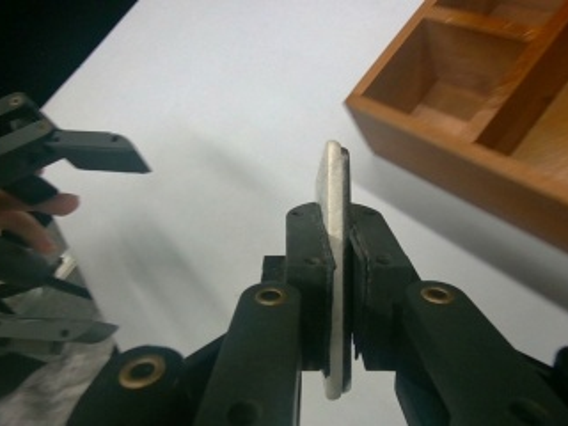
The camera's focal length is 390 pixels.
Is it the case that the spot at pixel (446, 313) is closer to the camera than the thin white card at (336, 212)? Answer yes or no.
Yes.
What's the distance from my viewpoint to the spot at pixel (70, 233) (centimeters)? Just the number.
35.9
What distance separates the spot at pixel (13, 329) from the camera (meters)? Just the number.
0.153
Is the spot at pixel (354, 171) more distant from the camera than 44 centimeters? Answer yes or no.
No.
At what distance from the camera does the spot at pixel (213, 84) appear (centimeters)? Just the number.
34.8
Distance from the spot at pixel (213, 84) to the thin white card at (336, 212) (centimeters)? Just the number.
29.1
